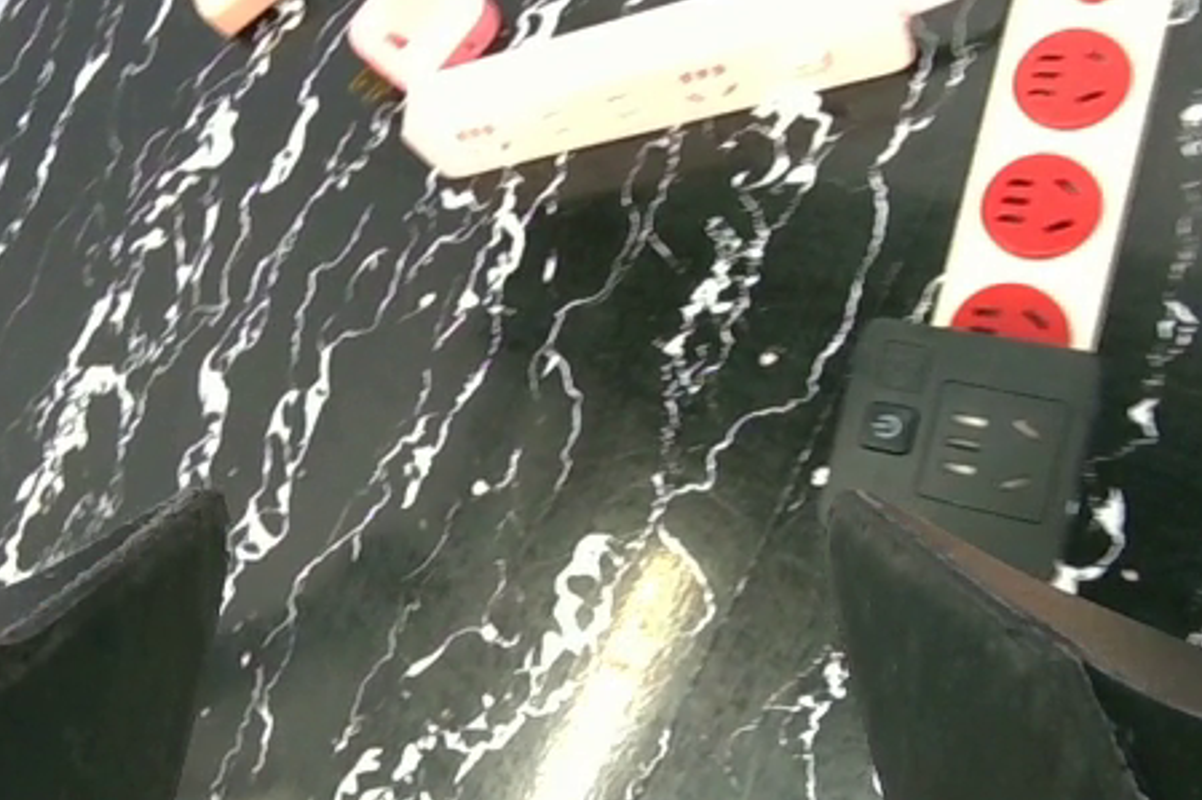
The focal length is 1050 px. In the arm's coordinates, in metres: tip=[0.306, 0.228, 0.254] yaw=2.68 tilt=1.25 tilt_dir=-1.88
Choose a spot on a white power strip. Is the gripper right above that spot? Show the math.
White power strip: at (825, 22)
Spot straight below the gripper: (840, 654)
Error right in the picture ≈ 0.027 m
Error up in the picture ≈ 0.212 m
Picture right, in the arm's axes = (cos(yaw), sin(yaw)) = (cos(2.68), sin(2.68)) = (-0.895, 0.445)
Picture up, in the arm's axes = (-sin(yaw), cos(yaw)) = (-0.445, -0.895)
Move = error right * picture right + error up * picture up = 0.027 * (-0.895, 0.445) + 0.212 * (-0.445, -0.895) = (-0.119, -0.178) m
New position = tip + move = (0.306, 0.228) + (-0.119, -0.178) = (0.187, 0.050) m
Length of the move = sqrt((-0.119)^2 + (-0.178)^2) = 0.214 m
Lined up (within 0.02 m)? 0.214 >= 0.02, so no
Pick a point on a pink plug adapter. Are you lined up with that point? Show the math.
Pink plug adapter: at (426, 20)
Spot straight below the gripper: (840, 654)
Error right in the picture ≈ -0.150 m
Error up in the picture ≈ 0.291 m
Picture right, in the arm's axes = (cos(yaw), sin(yaw)) = (cos(2.68), sin(2.68)) = (-0.895, 0.445)
Picture up, in the arm's axes = (-sin(yaw), cos(yaw)) = (-0.445, -0.895)
Move = error right * picture right + error up * picture up = -0.150 * (-0.895, 0.445) + 0.291 * (-0.445, -0.895) = (0.005, -0.327) m
New position = tip + move = (0.306, 0.228) + (0.005, -0.327) = (0.311, -0.099) m
Length of the move = sqrt(0.005^2 + (-0.327)^2) = 0.327 m
Lined up (within 0.02 m)? 0.327 >= 0.02, so no
